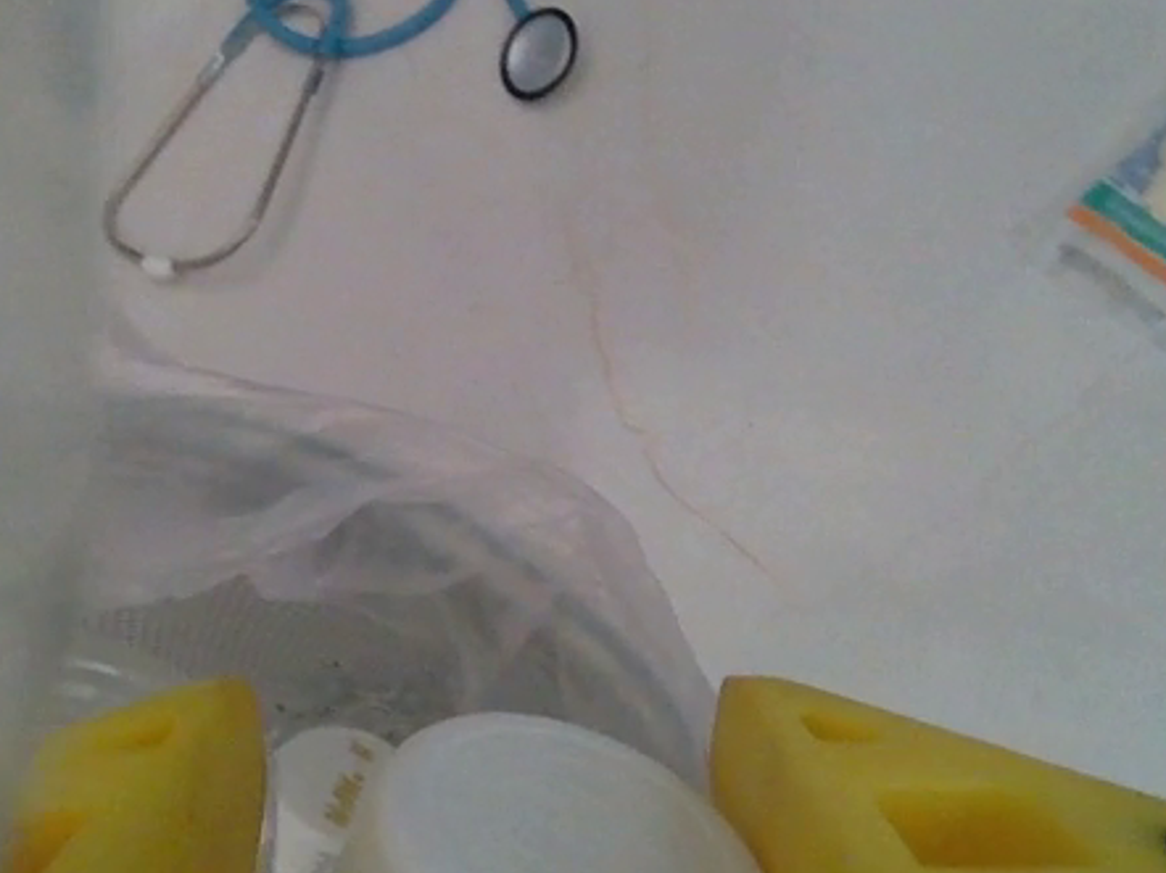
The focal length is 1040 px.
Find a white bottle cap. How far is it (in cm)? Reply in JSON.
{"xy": [547, 850], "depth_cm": 7.6}
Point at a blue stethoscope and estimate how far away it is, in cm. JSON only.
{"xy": [338, 9], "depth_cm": 55.3}
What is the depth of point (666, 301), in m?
0.444
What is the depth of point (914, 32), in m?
0.467
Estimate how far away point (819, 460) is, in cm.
40.0
